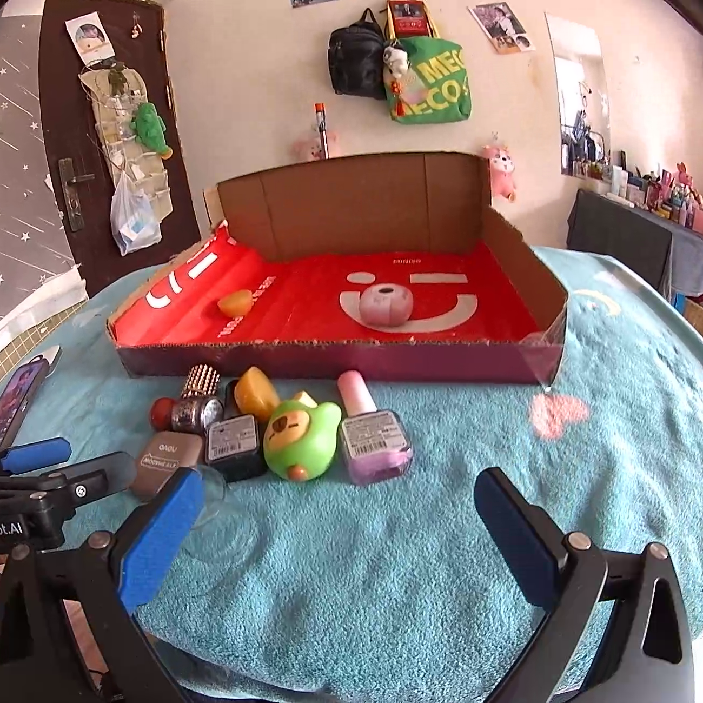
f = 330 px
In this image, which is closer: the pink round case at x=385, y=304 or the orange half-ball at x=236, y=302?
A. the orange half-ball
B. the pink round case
B

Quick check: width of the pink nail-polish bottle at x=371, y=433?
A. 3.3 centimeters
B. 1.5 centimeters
A

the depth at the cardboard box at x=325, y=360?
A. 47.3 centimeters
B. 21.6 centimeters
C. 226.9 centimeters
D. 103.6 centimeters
B

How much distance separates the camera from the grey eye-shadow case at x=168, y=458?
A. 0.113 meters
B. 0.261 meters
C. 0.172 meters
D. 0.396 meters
C

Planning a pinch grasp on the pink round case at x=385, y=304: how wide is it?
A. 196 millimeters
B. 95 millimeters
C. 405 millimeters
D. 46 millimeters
D

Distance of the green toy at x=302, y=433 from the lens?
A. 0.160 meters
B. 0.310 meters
A

